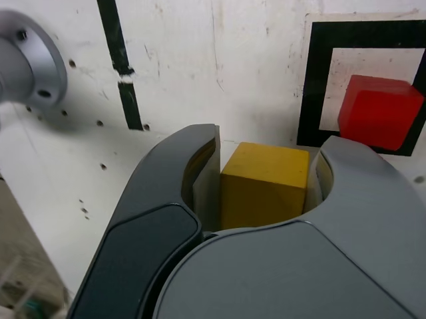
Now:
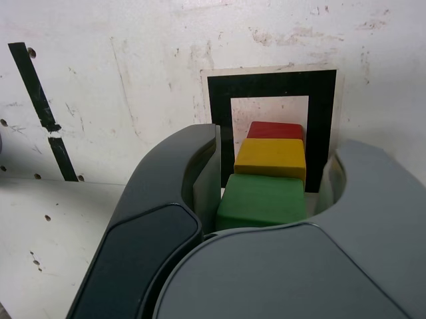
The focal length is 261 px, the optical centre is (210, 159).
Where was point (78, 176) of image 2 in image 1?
[143, 125]
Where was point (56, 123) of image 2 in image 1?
[129, 66]
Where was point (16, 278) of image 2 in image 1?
[62, 224]
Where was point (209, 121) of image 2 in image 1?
[302, 73]
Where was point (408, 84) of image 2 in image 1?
out of view
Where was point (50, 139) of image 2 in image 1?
[120, 84]
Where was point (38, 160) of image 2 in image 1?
[103, 106]
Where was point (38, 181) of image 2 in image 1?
[99, 129]
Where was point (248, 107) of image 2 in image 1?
[351, 59]
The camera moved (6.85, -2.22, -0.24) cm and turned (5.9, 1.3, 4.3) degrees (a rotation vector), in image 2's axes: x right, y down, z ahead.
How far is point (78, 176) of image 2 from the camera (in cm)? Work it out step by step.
In image 1: (143, 125)
Lens distortion: small
Without the rotation = (143, 125) rotated by (-5.9, -1.3, -4.3) degrees = (136, 157)
Parallax in x = 136 - 78 = 58 px
Pixels from centre = 136 - 210 = -74 px
Depth = (focal length · move right - pixels from centre · move ahead) / parallax = (261 · 6.85 - (-74) · (-0.24)) / 58 = (1787.85 - 17.76) / 58 = 1770.09 / 58 = 30.5 cm
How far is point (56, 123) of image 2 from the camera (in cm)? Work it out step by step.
In image 1: (129, 66)
Lens distortion: small
Without the rotation = (129, 66) rotated by (-5.9, -1.3, -4.3) degrees = (119, 101)
Parallax in x = 119 - 56 = 63 px
Pixels from centre = 119 - 210 = -91 px
Depth = (focal length · move right - pixels from centre · move ahead) / parallax = (261 · 6.85 - (-91) · (-0.24)) / 63 = (1787.85 - 21.84) / 63 = 1766.01 / 63 = 28.0 cm
